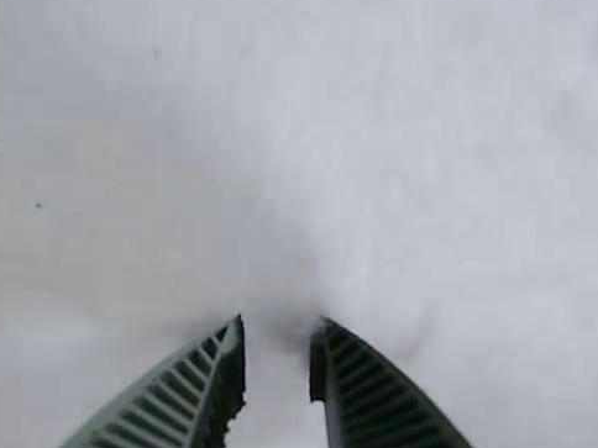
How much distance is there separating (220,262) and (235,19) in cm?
4.8

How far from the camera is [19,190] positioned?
11.3cm

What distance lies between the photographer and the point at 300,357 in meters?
0.124

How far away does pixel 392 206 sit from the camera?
0.379 ft

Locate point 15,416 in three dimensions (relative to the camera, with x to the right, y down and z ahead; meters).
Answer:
(-0.065, 0.044, 0.125)

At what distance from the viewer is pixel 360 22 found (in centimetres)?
10.7

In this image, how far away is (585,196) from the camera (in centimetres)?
11.6

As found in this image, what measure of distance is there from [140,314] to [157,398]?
0.028 meters

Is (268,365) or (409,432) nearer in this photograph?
(409,432)

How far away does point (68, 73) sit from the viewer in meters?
0.108

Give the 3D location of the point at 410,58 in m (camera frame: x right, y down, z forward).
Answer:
(0.021, -0.032, 0.109)

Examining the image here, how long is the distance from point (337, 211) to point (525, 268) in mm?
42

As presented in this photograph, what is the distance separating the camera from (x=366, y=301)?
12.1 cm

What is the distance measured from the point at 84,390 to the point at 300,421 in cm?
5.0

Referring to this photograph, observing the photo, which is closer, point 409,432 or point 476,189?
point 409,432

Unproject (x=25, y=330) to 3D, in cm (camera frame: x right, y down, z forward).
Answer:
(-6.0, 2.3, 12.1)

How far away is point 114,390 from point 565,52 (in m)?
0.117

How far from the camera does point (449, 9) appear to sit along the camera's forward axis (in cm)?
10.7

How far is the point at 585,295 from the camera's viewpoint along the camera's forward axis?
0.121 meters

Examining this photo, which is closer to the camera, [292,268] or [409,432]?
[409,432]

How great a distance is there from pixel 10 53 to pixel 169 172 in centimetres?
3.7
